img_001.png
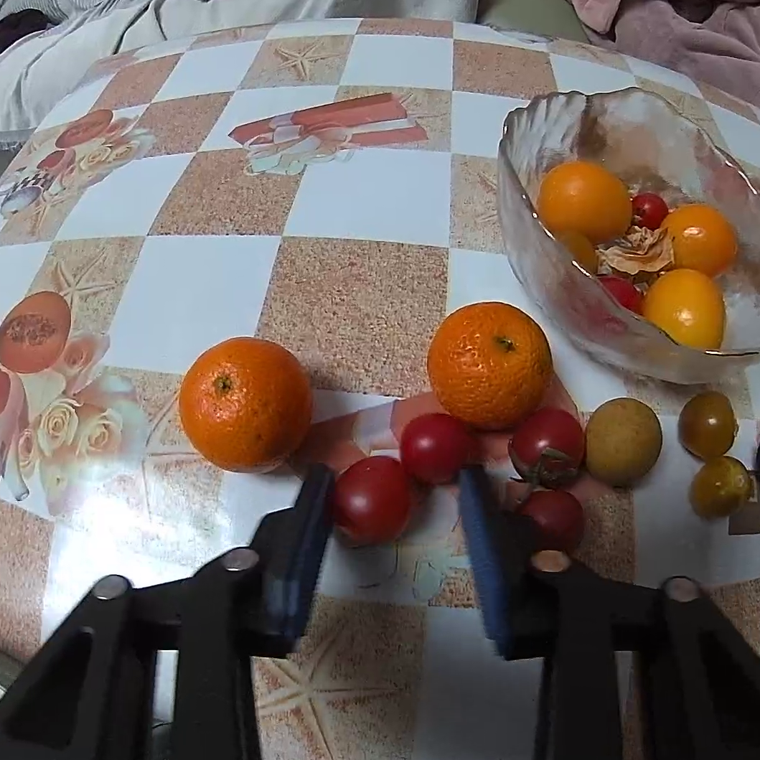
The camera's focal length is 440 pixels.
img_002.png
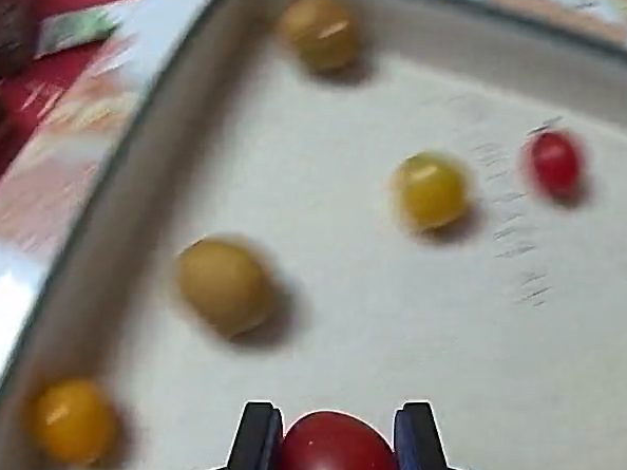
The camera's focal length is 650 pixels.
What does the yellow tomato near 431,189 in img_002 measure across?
21 millimetres

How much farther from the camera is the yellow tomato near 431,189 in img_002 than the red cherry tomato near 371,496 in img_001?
74 millimetres

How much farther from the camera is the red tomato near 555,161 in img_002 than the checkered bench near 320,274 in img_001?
33 millimetres

